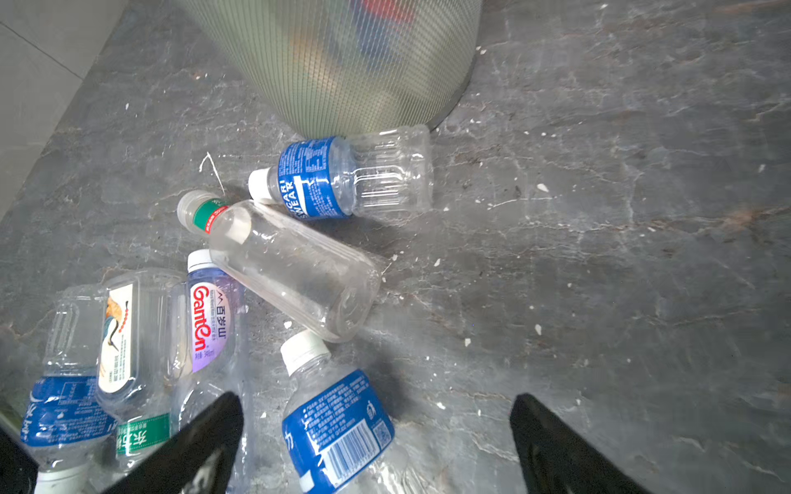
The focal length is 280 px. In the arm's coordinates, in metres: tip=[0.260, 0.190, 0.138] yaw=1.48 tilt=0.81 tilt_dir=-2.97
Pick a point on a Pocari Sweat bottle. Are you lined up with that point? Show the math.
Pocari Sweat bottle: pixel (339, 433)
Where the gripper would land if it went straight down: (419, 368)
Gap right in the image ~ -0.042 m
Gap up in the image ~ -0.028 m
Image right, in the arm's axes = (cos(yaw), sin(yaw)) = (cos(1.48), sin(1.48)) = (0.091, 0.996)
Image up, in the arm's axes = (-sin(yaw), cos(yaw)) = (-0.996, 0.091)
Move = gap right * image right + gap up * image up = -0.042 * (0.091, 0.996) + (-0.028) * (-0.996, 0.091) = (0.024, -0.044) m
New position = tip + move = (0.260, 0.190) + (0.024, -0.044) = (0.284, 0.146) m
Length of the move = sqrt(0.024**2 + (-0.044)**2) = 0.050 m
Lined up (within 0.02 m)? 0.050 >= 0.02, so no
